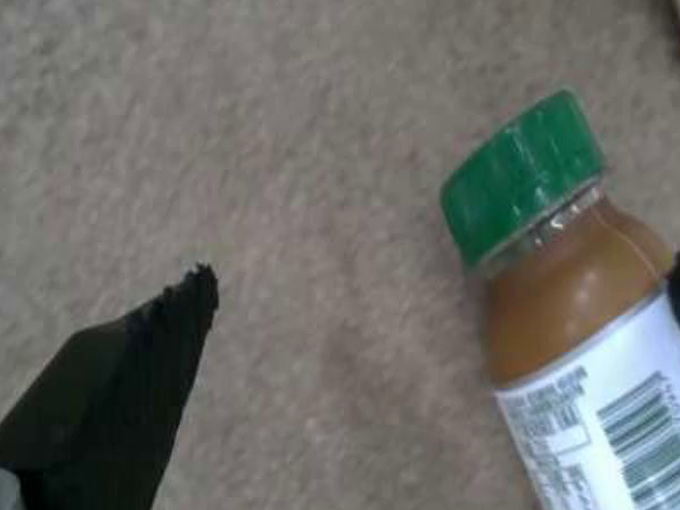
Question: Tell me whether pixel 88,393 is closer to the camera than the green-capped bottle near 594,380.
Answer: yes

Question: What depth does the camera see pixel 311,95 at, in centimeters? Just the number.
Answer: 14.7

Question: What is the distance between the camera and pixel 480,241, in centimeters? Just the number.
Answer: 13.1

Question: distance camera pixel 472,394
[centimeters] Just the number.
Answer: 14.2

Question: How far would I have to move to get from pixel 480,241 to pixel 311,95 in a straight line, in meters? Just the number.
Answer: 0.052

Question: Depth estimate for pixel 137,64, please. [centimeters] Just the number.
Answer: 14.6

